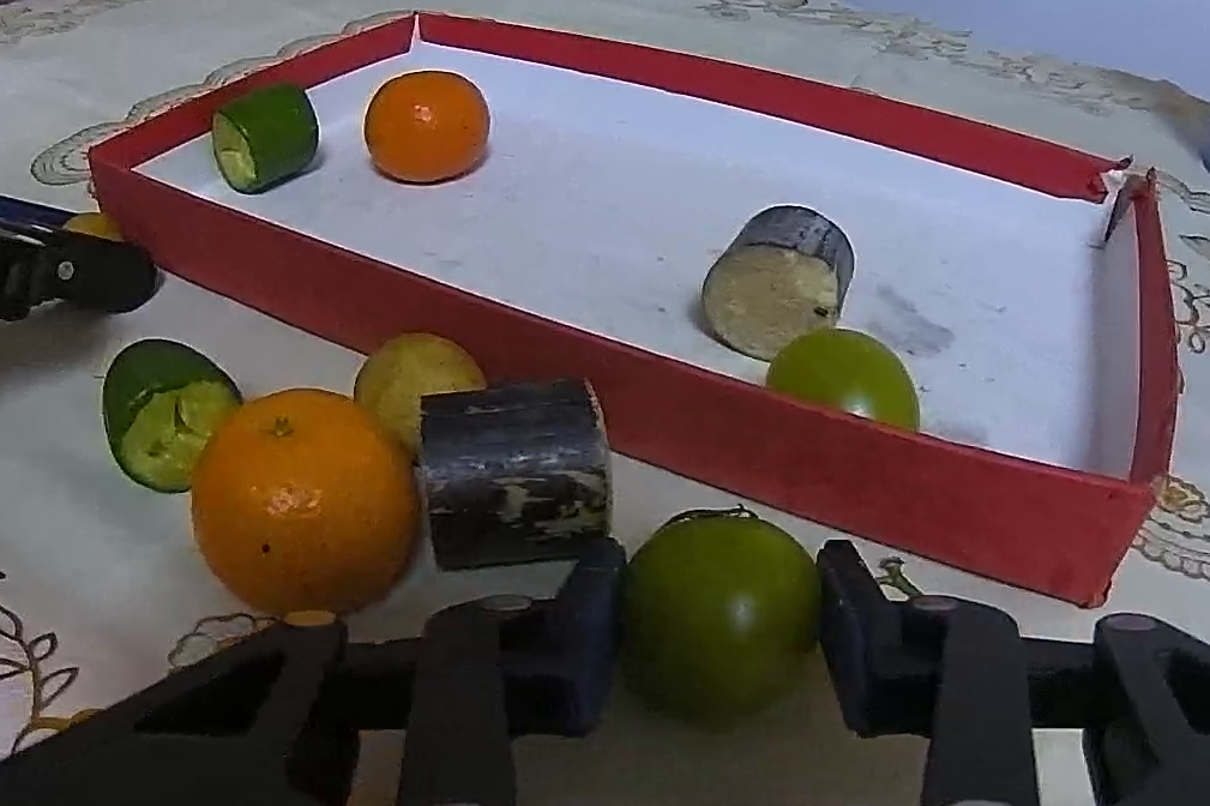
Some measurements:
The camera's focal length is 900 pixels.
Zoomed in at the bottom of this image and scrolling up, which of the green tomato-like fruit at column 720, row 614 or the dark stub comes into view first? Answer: The green tomato-like fruit
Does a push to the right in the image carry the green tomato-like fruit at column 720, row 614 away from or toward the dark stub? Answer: Away from
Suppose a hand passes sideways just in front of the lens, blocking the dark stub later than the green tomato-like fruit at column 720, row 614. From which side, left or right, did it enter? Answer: Right
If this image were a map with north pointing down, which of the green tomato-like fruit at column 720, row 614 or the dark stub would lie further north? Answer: The green tomato-like fruit
